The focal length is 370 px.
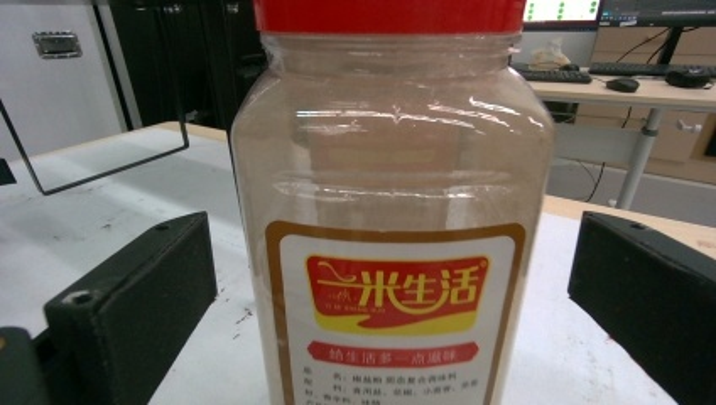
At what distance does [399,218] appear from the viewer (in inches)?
2.85

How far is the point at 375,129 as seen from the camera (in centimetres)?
6.8

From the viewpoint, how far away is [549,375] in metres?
0.211

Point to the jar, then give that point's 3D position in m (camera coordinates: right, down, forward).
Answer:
[389, 221], at (0.006, 0.004, 0.073)

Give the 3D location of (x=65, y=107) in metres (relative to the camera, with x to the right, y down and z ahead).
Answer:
(-1.308, -0.423, 1.627)

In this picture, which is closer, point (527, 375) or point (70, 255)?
point (527, 375)

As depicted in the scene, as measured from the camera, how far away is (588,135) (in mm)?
1458

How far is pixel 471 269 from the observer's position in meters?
0.078

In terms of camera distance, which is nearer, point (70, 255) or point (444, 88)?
point (444, 88)

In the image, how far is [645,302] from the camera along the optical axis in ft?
0.231

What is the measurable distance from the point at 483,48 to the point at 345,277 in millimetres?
54

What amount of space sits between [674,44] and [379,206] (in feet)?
5.777

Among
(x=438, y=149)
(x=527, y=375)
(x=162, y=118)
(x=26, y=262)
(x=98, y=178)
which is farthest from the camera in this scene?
(x=162, y=118)

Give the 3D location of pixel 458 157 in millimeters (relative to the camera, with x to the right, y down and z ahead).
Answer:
(19, -8, 69)

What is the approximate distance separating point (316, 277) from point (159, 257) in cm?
3.1

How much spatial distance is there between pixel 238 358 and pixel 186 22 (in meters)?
2.063

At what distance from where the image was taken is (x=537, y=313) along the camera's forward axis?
254 mm

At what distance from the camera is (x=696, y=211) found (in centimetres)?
166.9
